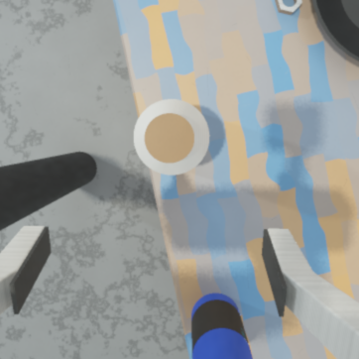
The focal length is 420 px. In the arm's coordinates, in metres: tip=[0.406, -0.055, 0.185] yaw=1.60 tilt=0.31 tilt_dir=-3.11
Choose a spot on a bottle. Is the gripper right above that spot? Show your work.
Bottle: at (171, 137)
Spot straight below the gripper: (174, 174)
Gap right in the image: about 0.002 m
Gap up in the image: about 0.035 m
Image right, in the arm's axes = (cos(yaw), sin(yaw)) = (cos(1.60), sin(1.60)) = (-0.029, 1.000)
Image up, in the arm's axes = (-sin(yaw), cos(yaw)) = (-1.000, -0.029)
Move = gap right * image right + gap up * image up = 0.002 * (-0.029, 1.000) + 0.035 * (-1.000, -0.029) = (-0.035, 0.001) m
New position = tip + move = (0.406, -0.055) + (-0.035, 0.001) = (0.371, -0.054) m
Length of the move = sqrt((-0.035)^2 + 0.001^2) = 0.035 m
Lined up (within 0.02 m)? 0.035 >= 0.02, so no
